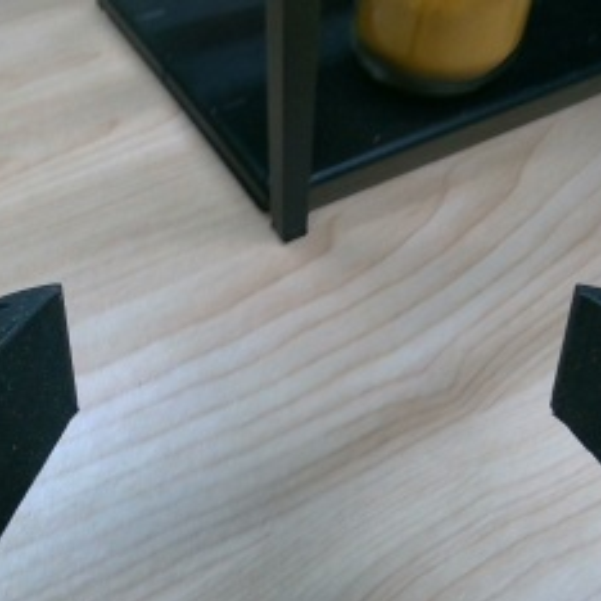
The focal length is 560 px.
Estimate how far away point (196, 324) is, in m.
0.174
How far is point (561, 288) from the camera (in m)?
0.182
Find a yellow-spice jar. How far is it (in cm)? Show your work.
Location: (435, 44)
Opposite edges: (358, 47), (517, 47)
Span in the image = 517 − 358 = 159 px
True span ≈ 6.0 cm
Distance = focal length × true span ÷ span in the image = 560 × 6.0 ÷ 159 = 21.1 cm
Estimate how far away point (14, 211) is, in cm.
20.5
